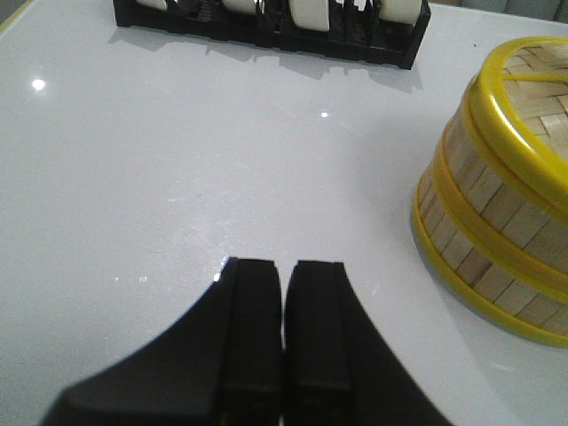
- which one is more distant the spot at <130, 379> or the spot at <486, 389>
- The spot at <486, 389>
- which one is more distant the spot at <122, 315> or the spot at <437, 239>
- The spot at <437, 239>
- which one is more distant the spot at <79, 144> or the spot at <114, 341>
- The spot at <79, 144>
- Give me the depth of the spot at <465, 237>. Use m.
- Around 0.336 m
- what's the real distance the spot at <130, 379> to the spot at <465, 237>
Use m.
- Around 0.314 m
